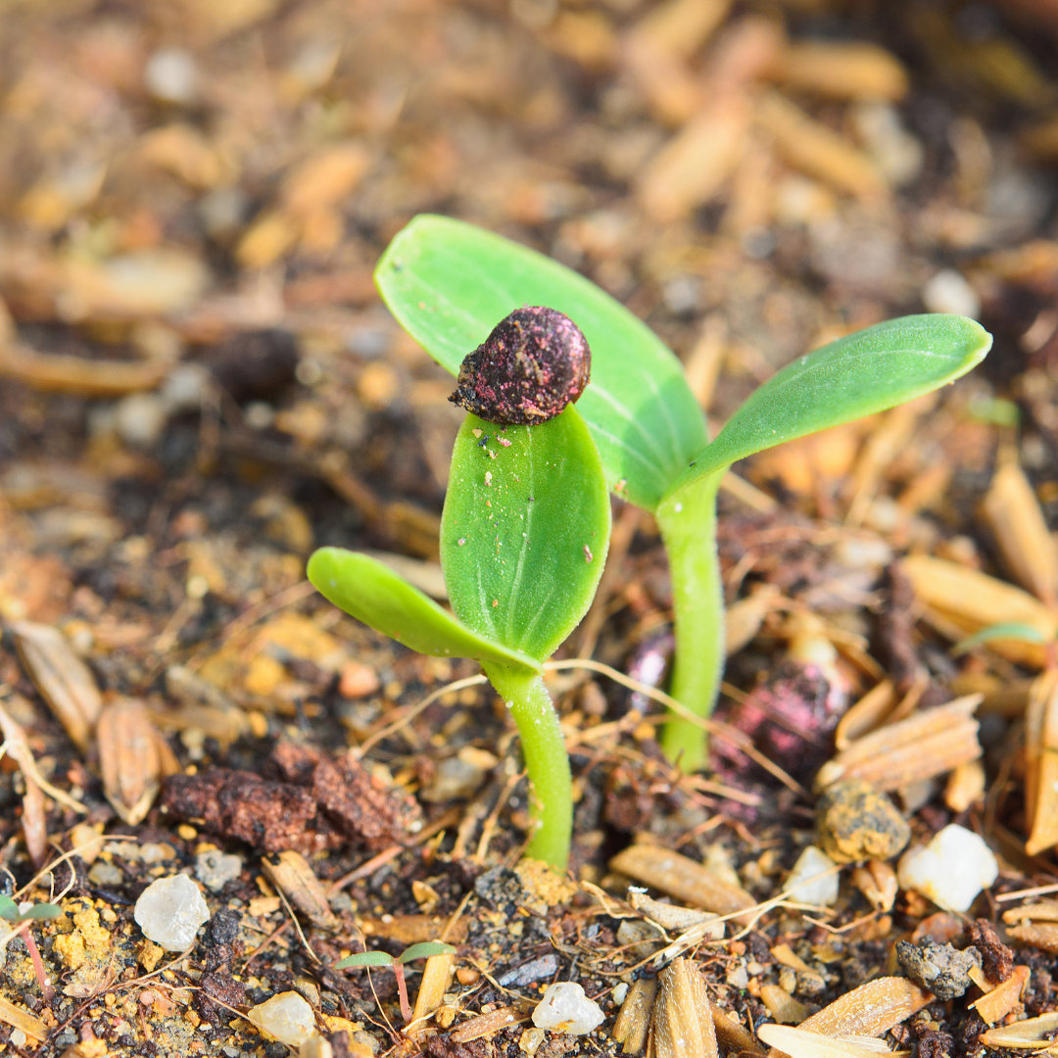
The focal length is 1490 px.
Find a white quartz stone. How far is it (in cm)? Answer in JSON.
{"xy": [949, 868], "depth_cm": 7.9}
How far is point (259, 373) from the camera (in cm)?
10.5
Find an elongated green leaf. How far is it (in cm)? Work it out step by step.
Position in the image: (514, 275)
Endpoints: (400, 234), (698, 450)
Size in pixels = √((698 - 400)² + (450 - 234)²) = 368 px
Physical size ≈ 1.9 cm
Depth = focal length · physical size / size in pixels = 1490 · 1.9 / 368 = 7.7 cm
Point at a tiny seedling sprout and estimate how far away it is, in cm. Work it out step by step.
Position in the image: (663, 406)
Endpoints: (380, 262), (752, 452)
Size in pixels = √((752 - 380)² + (452 - 262)²) = 418 px
Physical size ≈ 2.2 cm
Depth = focal length · physical size / size in pixels = 1490 · 2.2 / 418 = 7.8 cm
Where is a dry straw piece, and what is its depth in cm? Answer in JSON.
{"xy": [909, 749], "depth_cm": 8.3}
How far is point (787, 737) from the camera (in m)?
0.085
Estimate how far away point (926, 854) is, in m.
0.079
